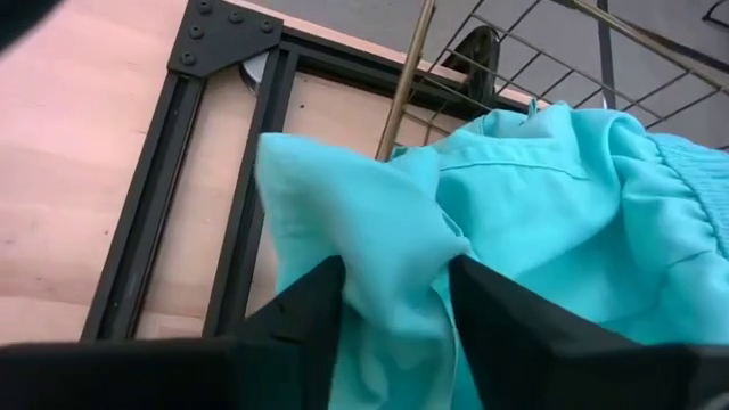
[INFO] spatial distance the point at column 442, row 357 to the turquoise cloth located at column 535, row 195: 8.7 centimetres
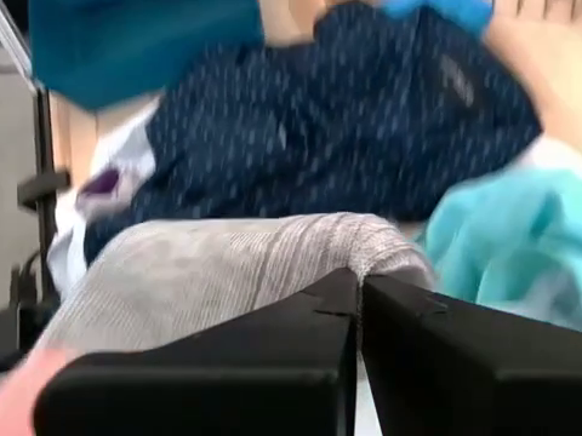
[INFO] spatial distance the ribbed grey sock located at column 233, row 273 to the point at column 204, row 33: 37.5 centimetres
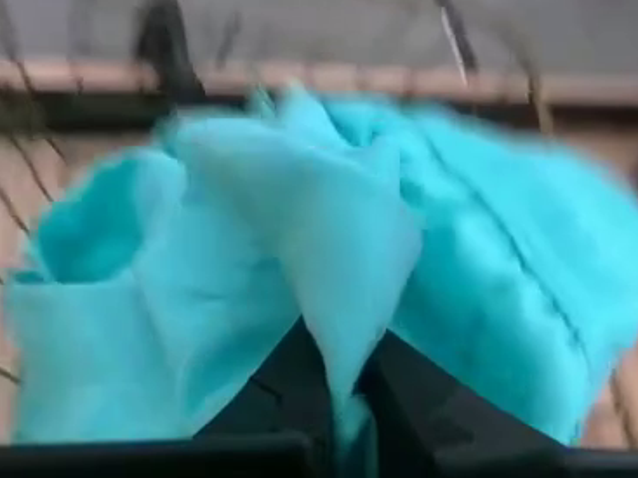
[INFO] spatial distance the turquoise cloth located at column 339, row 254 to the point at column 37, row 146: 23.6 centimetres
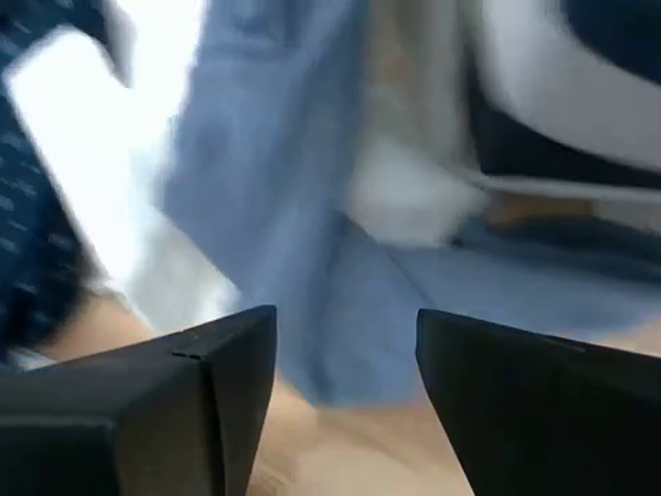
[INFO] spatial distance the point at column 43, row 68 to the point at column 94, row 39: 2.2 centimetres
